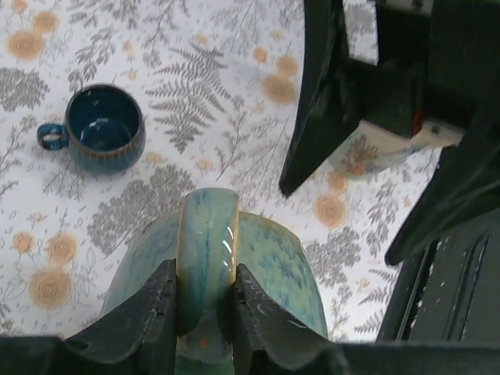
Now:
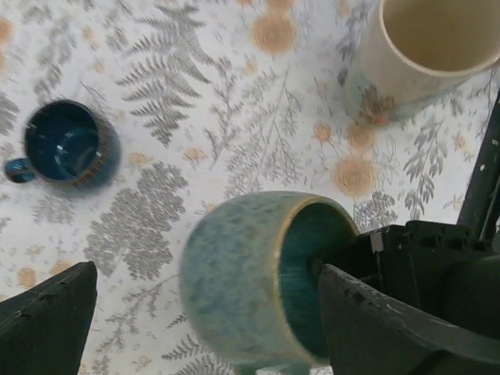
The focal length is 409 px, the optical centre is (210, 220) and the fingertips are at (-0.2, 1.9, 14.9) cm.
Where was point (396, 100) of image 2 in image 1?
[379, 150]
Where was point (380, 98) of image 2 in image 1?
[366, 147]
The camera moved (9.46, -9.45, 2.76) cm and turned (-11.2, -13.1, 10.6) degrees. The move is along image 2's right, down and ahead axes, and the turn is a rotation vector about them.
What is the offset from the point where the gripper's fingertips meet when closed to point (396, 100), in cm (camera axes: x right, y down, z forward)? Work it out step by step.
In image 1: (379, 150)
Lens distortion: small
With the camera's turn undone = (379, 150) rotated by (11.2, 13.1, -10.6) degrees = (491, 1)
Parallax in y = 1 − 100 = -99 px
Pixels from centre = 1 − 220 = -219 px
Depth = (focal length × move down − pixels from centre × move ahead) / parallax = (409 × (-9.45) − (-219) × 2.76) / (-99) = (-3865.05 − (-604.44)) / (-99) = -3260.61 / (-99) = 32.9 cm
Right of the camera ≈ 15.2 cm
Down from the camera ≈ -9.7 cm
Offset = (right, down, depth) − fingertips = (15.2, -9.7, 32.9) − (-0.2, 1.9, 14.9) = (15.4, -11.6, 18.0) cm
Is that point where the fingertips would close? no
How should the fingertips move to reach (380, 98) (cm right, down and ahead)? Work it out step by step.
In image 1: (366, 147)
Lens distortion: small
With the camera's turn undone = (366, 147) rotated by (11.2, 13.1, -10.6) degrees = (473, 1)
Parallax in y = 1 − 98 = -97 px
Pixels from centre = 1 − 220 = -219 px
Depth = (focal length × move down − pixels from centre × move ahead) / parallax = (409 × (-9.45) − (-219) × 2.76) / (-97) = (-3865.05 − (-604.44)) / (-97) = -3260.61 / (-97) = 33.6 cm
Right of the camera = (x − centre x) × depth / focal length = (380 − 210) × 33.6 / 409 = 14.0 cm
Down from the camera = (y − centre y) × depth / focal length = (98 − 220) × 33.6 / 409 = -10.0 cm
Offset = (right, down, depth) − fingertips = (14.0, -10.0, 33.6) − (-0.2, 1.9, 14.9) = (14.2, -11.9, 18.7) cm
Is that point where the fingertips would close? no
